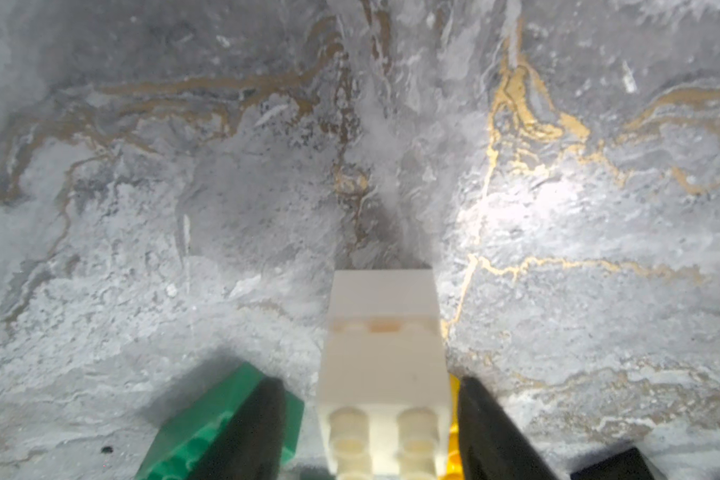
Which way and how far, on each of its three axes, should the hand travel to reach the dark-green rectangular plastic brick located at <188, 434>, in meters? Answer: 0.066 left, 0.042 down, 0.018 forward
